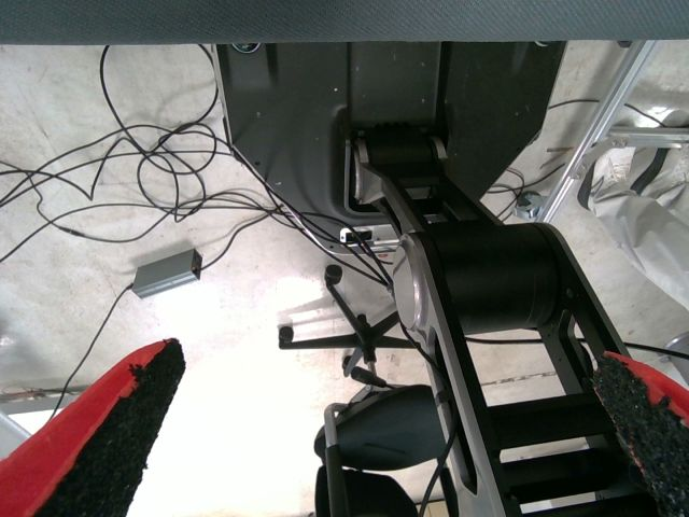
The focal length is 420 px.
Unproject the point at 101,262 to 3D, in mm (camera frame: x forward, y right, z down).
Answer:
(1294, -778, -3)

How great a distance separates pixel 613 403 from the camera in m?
0.091

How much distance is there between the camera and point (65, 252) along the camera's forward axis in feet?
4.086

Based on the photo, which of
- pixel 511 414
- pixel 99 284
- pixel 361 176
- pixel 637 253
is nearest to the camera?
pixel 511 414

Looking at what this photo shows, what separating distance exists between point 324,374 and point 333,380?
7.9 cm

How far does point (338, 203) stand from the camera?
0.854 metres

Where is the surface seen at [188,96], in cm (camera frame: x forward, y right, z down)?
(98.0, -38.3, -39.3)

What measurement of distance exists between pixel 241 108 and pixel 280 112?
0.067 meters

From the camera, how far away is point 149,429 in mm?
83

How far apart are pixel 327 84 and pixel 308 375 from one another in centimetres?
146.5

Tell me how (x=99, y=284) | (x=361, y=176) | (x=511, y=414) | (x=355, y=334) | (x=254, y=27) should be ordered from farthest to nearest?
(x=355, y=334) → (x=99, y=284) → (x=361, y=176) → (x=511, y=414) → (x=254, y=27)

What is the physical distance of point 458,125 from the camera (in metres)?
0.816

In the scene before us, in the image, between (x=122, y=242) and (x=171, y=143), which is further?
(x=122, y=242)

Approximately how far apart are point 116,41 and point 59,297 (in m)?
1.559

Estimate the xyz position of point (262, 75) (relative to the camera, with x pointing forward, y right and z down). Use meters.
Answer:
(0.702, -0.151, -0.315)

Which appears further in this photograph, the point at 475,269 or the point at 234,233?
the point at 234,233

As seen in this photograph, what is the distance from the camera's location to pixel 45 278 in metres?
1.305

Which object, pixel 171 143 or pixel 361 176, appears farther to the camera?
pixel 171 143

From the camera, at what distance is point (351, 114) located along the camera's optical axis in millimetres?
774

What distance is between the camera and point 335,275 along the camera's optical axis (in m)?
1.456

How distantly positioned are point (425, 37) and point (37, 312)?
1.694 meters

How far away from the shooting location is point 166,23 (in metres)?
0.109

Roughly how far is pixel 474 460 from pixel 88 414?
0.331 metres
